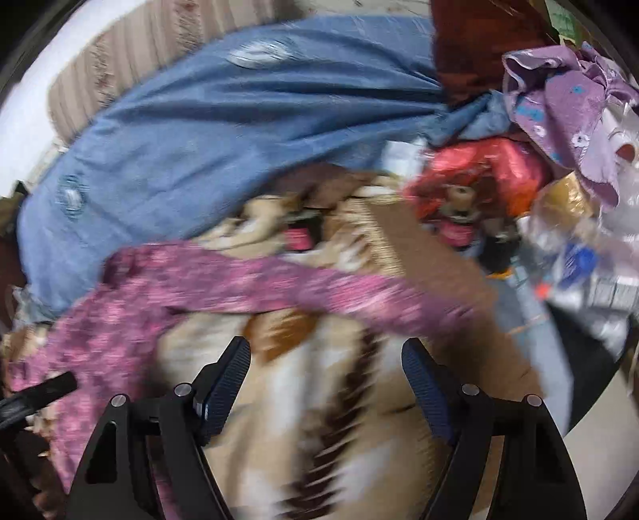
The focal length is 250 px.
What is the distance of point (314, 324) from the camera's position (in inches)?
9.21

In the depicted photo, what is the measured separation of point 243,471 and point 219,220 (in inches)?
14.87

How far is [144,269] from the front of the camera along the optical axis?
383 millimetres

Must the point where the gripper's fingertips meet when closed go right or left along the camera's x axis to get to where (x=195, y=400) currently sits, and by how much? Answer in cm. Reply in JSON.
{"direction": "left", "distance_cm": 4.2}

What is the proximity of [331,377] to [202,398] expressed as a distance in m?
0.144

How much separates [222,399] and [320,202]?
289 mm

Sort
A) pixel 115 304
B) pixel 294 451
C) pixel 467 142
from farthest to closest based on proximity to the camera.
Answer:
pixel 115 304 → pixel 467 142 → pixel 294 451

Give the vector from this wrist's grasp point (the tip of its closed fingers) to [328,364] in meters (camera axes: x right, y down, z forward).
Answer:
(0.003, 0.041, 0.074)

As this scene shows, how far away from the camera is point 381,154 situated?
0.390m

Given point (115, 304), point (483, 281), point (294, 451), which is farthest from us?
point (115, 304)

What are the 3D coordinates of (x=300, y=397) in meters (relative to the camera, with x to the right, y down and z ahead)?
(-0.019, 0.097, 0.178)

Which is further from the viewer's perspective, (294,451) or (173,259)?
(173,259)

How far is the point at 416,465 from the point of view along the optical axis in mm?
133

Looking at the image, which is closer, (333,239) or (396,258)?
(396,258)

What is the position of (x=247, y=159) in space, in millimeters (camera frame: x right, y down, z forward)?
(-125, -188, 361)

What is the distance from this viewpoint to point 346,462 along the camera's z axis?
0.145m

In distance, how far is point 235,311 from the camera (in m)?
0.251

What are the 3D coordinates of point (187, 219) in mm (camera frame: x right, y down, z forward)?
(-251, -101, 397)

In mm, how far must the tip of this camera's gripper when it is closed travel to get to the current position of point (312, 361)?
85

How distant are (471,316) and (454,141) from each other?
24.9 centimetres

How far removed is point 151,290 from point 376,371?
1.223ft

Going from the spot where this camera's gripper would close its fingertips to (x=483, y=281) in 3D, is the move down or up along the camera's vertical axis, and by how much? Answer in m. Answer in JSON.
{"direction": "up", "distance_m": 0.028}

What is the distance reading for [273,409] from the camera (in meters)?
0.166

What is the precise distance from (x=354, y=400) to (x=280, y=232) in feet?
0.828

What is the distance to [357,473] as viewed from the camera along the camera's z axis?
5.40 inches

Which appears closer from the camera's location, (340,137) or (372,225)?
(372,225)

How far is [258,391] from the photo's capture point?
0.597 feet
